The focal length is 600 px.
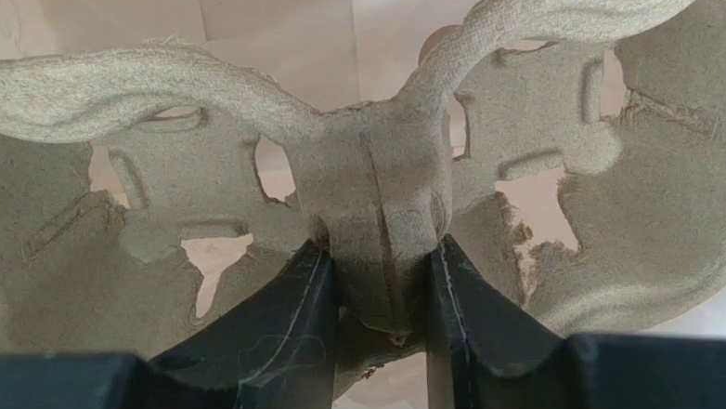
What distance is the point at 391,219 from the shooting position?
0.114m

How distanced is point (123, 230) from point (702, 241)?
0.153 metres

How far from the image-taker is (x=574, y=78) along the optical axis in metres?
0.158

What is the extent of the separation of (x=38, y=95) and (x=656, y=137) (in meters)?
0.148

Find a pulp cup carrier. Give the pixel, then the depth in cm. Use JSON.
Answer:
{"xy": [671, 150], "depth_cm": 15.8}

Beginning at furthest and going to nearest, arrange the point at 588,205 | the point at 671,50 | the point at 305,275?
the point at 588,205 → the point at 671,50 → the point at 305,275

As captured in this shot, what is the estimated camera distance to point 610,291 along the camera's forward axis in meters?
0.156

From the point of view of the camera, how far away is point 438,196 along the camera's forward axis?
0.119 meters

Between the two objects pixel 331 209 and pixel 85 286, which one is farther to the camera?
pixel 85 286

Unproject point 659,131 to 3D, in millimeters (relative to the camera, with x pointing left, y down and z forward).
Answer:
(-81, -20, 160)

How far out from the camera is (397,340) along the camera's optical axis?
0.134 meters

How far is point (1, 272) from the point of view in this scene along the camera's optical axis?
0.141 meters

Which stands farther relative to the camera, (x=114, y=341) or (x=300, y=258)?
(x=114, y=341)

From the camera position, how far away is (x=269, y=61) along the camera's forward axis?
273 millimetres

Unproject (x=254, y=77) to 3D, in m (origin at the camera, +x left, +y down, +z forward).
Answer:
(0.019, -0.022, 0.103)

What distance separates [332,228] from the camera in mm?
118

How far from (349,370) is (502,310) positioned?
0.055m

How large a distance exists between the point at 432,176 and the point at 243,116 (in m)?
0.037
